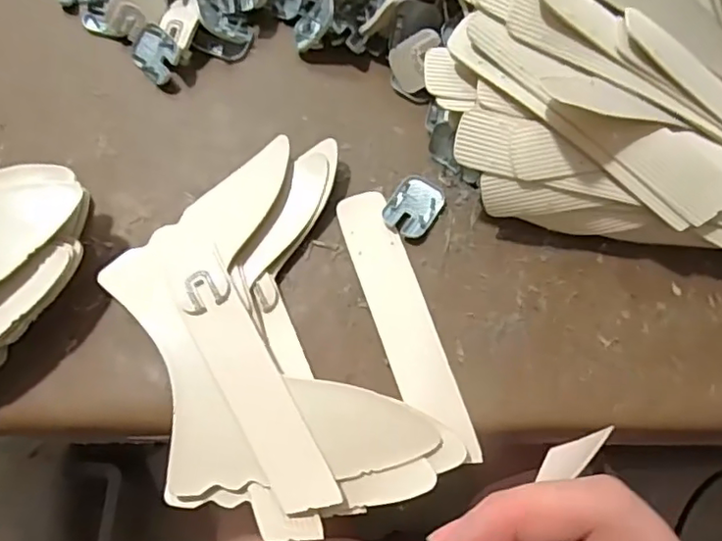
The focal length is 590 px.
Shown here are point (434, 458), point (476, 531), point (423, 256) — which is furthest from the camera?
point (423, 256)

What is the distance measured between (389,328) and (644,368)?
0.151 meters

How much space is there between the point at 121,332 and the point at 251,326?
79mm

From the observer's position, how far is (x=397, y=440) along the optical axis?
321 millimetres

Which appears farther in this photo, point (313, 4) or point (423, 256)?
point (313, 4)

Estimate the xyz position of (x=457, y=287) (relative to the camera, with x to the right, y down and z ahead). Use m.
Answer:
(0.059, 0.011, 0.355)

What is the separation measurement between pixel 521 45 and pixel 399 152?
10.1cm

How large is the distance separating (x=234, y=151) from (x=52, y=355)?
16.5 cm

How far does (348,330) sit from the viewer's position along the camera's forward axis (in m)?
0.350

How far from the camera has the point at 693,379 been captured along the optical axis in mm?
324

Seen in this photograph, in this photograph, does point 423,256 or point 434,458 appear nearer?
point 434,458

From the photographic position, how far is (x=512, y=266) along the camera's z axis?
1.178ft

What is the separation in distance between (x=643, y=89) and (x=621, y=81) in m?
0.014

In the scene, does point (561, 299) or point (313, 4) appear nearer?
point (561, 299)

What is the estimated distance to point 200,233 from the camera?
360 mm

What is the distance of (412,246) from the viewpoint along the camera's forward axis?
368 millimetres

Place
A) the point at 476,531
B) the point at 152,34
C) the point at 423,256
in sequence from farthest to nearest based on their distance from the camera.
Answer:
the point at 152,34 > the point at 423,256 > the point at 476,531

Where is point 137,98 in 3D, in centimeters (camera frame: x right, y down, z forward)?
(-14.6, -11.3, 41.8)

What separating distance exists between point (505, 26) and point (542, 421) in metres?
0.218

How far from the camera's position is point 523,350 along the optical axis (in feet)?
1.108

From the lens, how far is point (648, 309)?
0.343m

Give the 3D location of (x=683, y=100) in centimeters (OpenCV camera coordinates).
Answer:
(18.3, -9.6, 33.1)

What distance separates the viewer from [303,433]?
0.322 m
